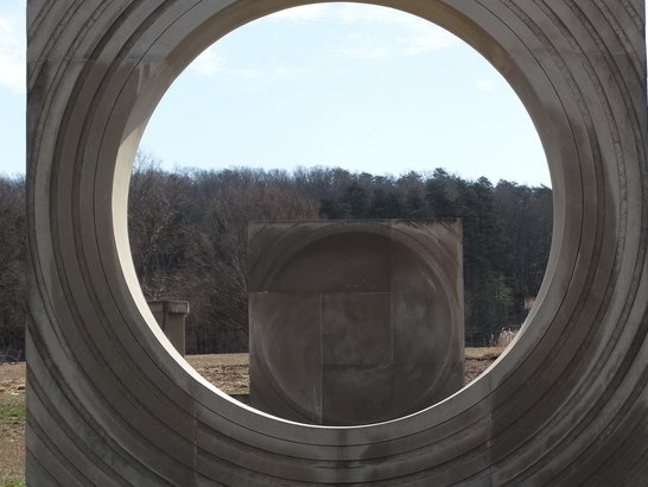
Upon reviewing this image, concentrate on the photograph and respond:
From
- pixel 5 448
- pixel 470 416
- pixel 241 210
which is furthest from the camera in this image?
pixel 241 210

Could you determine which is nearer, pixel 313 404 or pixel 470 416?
pixel 470 416

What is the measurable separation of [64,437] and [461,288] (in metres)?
8.50

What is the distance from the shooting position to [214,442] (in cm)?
867

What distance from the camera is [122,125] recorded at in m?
8.81

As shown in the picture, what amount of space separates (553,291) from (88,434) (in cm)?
377

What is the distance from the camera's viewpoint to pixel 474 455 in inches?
340

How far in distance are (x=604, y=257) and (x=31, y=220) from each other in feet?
14.7

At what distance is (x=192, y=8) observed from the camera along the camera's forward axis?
28.9 feet

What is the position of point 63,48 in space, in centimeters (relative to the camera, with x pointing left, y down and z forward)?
(202, -152, 886)

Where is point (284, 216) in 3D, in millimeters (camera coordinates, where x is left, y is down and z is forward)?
(1702, -1143, 48447)

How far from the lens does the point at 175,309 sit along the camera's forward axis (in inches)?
930

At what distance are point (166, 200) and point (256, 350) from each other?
1188 inches

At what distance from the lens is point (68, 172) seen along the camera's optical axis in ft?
29.1

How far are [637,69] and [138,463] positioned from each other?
4937mm

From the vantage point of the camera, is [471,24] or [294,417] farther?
[294,417]

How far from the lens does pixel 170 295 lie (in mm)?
44132

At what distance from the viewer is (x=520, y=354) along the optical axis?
8631mm

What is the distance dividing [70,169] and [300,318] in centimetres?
794

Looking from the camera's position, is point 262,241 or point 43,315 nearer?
point 43,315

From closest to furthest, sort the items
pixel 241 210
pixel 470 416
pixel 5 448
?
pixel 470 416, pixel 5 448, pixel 241 210

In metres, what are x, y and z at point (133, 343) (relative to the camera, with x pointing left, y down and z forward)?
(1.47, 0.78, 8.75)

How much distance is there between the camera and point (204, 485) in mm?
8680
